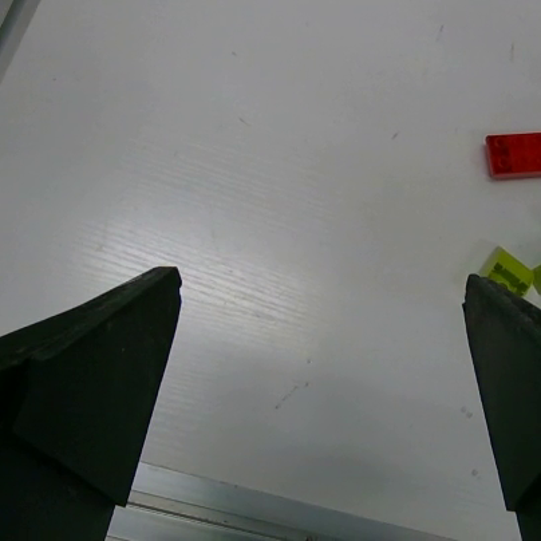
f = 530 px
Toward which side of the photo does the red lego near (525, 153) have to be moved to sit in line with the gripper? left
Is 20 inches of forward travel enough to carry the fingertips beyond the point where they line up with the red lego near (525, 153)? yes
